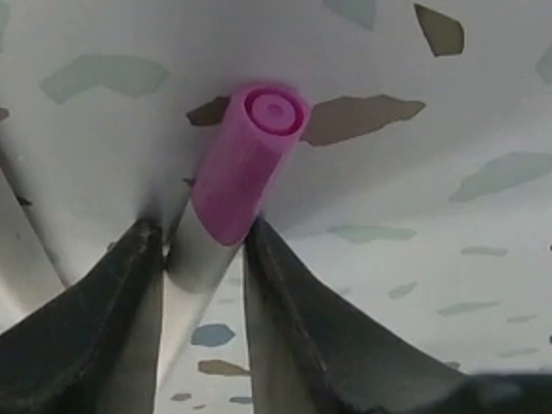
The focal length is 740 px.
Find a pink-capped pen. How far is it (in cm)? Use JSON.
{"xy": [263, 122], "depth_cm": 11.1}
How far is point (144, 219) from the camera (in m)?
0.144
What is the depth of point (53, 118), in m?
0.119
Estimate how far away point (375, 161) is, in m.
0.131
